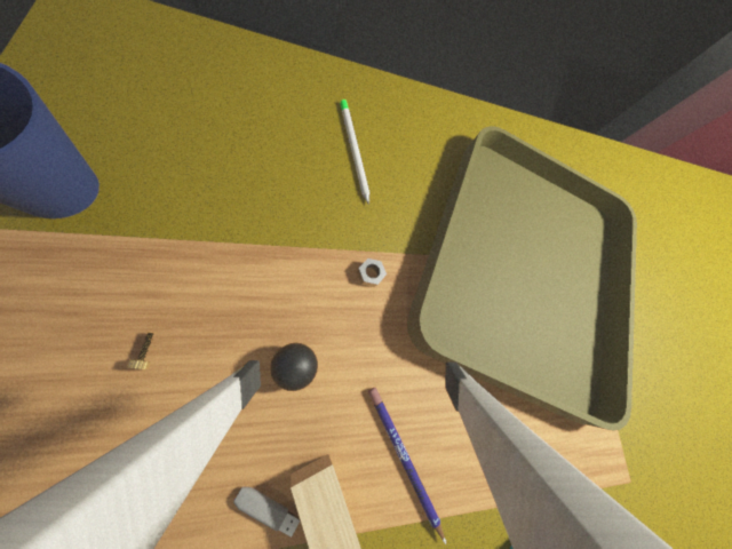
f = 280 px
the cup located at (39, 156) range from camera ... 8in
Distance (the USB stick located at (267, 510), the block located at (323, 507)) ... 2in
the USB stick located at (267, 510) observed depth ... 9in
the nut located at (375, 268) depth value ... 12in
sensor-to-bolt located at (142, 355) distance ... 9in
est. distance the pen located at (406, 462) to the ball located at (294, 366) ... 5in
